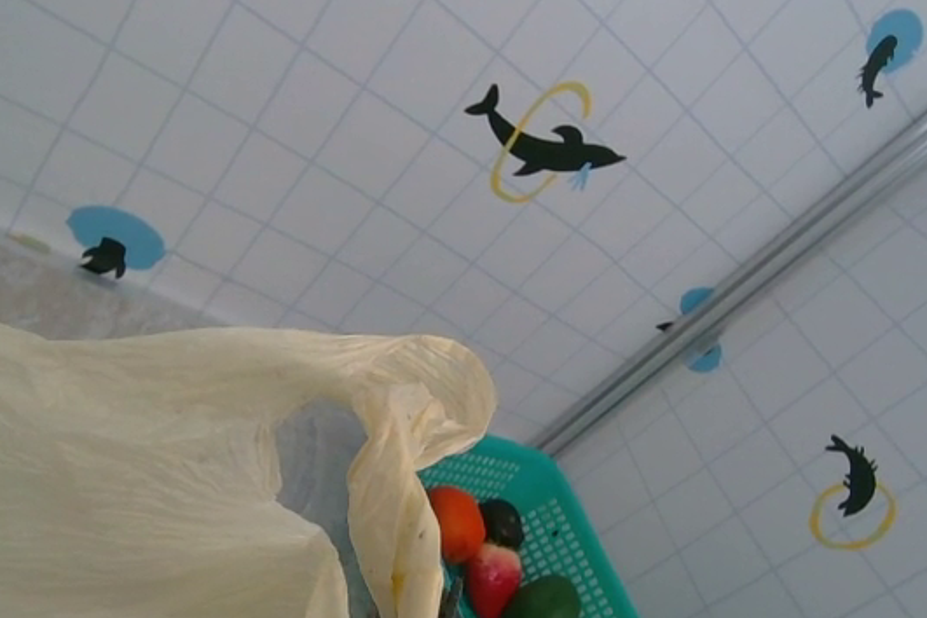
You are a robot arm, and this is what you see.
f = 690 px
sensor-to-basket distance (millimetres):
744
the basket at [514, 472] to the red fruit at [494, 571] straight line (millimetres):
123
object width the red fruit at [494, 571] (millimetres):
52
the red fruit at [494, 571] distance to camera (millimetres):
663
